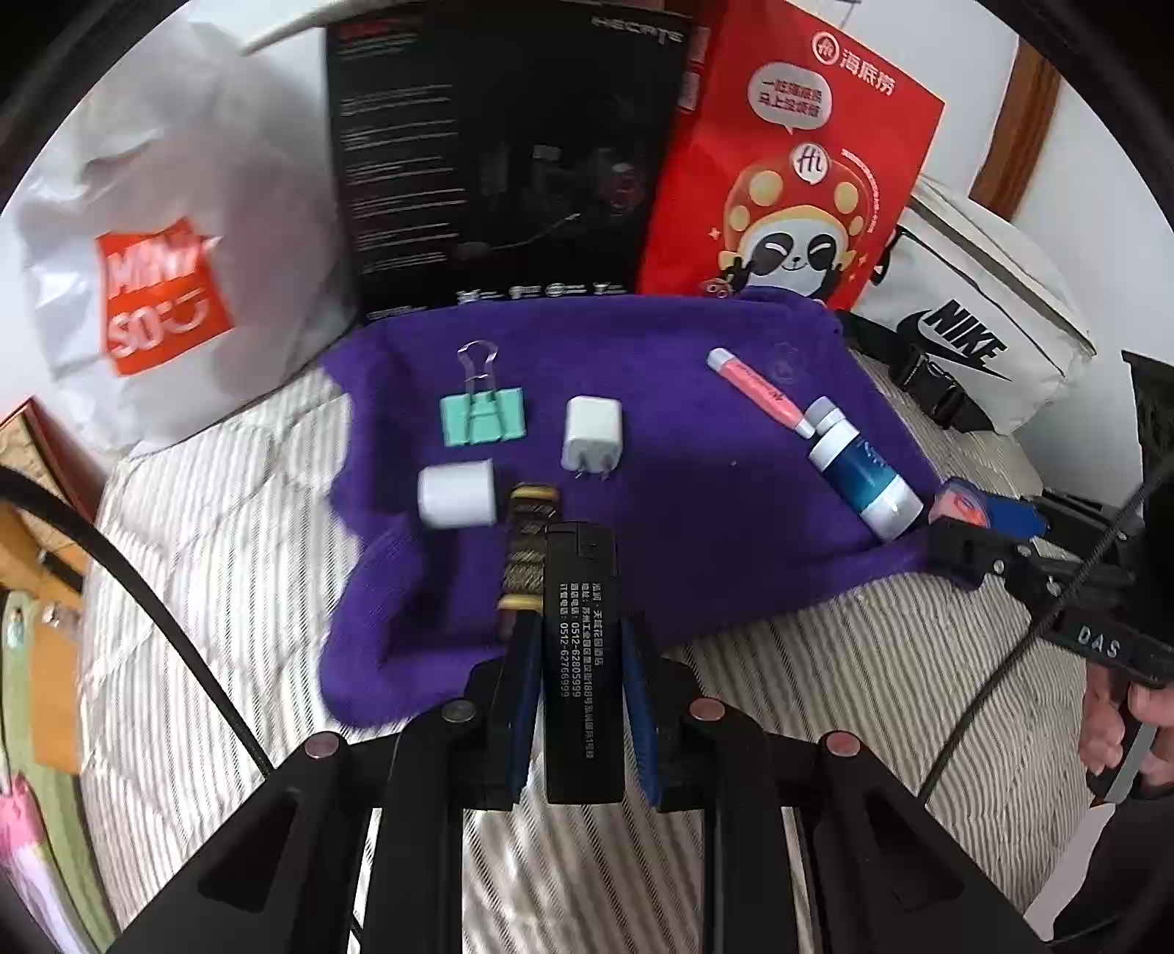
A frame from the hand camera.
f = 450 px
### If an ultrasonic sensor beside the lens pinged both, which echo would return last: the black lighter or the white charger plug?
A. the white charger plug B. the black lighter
A

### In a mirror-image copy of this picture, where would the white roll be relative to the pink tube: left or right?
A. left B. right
B

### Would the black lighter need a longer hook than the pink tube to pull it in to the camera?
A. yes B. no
B

